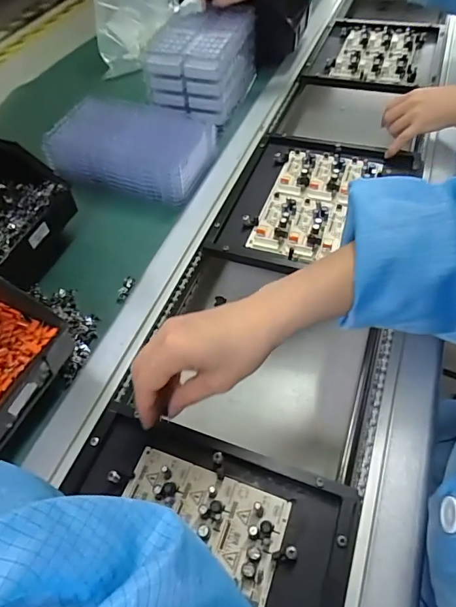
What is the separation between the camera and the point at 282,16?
0.69 meters

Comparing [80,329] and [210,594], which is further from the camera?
[80,329]

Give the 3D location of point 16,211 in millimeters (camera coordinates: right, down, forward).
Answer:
(-250, -109, 482)

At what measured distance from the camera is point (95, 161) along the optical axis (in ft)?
1.76

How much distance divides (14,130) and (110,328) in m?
0.51

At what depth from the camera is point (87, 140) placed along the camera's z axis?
0.55 m

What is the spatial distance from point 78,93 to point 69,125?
221mm

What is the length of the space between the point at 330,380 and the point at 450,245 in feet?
0.84

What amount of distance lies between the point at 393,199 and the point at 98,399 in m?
0.32

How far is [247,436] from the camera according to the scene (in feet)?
1.56

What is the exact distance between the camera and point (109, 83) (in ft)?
2.48

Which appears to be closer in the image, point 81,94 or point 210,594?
point 210,594

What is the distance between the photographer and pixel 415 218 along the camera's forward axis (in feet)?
1.03

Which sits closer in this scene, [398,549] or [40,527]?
[40,527]

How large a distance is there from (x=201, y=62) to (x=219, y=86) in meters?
0.04

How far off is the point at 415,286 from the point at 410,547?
194mm

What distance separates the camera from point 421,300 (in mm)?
321

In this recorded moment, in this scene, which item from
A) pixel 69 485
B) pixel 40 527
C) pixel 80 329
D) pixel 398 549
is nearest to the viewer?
pixel 40 527

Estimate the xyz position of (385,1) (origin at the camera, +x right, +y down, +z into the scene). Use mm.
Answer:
(422, -811, 1099)

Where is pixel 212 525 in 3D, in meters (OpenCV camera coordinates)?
(-0.012, 0.178, 0.329)

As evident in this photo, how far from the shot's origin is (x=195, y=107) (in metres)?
0.63

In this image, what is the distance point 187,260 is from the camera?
509 millimetres

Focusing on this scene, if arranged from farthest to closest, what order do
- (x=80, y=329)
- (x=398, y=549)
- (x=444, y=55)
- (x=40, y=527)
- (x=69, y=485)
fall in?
(x=444, y=55) → (x=80, y=329) → (x=69, y=485) → (x=398, y=549) → (x=40, y=527)
